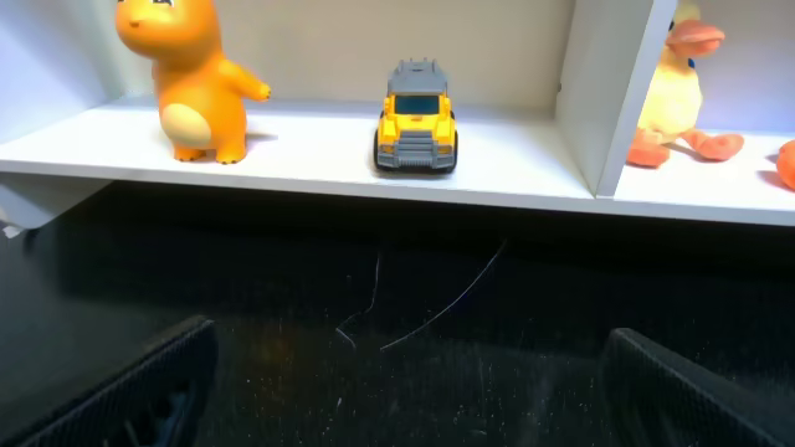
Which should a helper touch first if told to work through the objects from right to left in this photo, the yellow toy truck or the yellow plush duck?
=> the yellow plush duck
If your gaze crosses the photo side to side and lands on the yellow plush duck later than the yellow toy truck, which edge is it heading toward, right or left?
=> right
